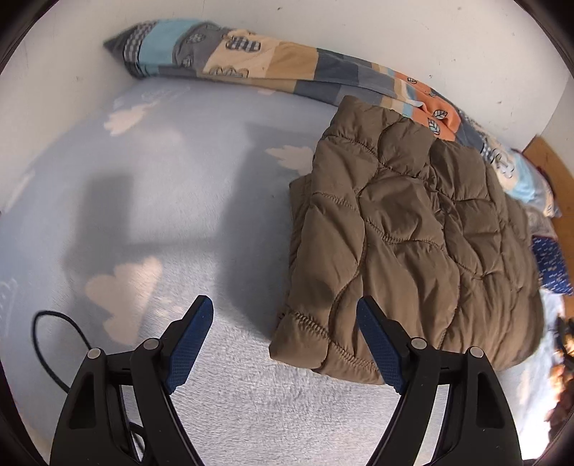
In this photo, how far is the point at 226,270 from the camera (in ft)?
0.694

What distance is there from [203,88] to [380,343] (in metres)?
0.628

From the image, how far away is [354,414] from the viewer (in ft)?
0.498

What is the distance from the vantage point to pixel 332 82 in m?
0.455

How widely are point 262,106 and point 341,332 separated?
0.469 metres

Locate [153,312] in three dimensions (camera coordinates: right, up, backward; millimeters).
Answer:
(-124, -70, -171)

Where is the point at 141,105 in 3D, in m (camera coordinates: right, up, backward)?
(-0.343, 0.314, -0.366)

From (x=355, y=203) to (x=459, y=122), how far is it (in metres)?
0.652

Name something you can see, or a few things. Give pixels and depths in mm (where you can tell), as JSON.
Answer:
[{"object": "patchwork blanket", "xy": [250, 60], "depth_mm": 421}, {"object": "light blue cloud-print bed cover", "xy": [161, 186], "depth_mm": 250}, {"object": "brown quilted jacket", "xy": [405, 229], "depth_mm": 160}, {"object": "black cable", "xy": [35, 342]}]

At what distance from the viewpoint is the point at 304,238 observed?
0.165 meters

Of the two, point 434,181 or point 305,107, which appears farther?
point 305,107

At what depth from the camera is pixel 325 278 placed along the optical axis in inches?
5.62

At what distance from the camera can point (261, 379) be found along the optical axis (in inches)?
6.36

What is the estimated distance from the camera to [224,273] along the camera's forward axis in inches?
8.22

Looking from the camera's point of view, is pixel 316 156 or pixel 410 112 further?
pixel 410 112

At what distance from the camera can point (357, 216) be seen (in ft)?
0.543

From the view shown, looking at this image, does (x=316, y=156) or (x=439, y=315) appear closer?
(x=439, y=315)

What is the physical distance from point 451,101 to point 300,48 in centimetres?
84.8
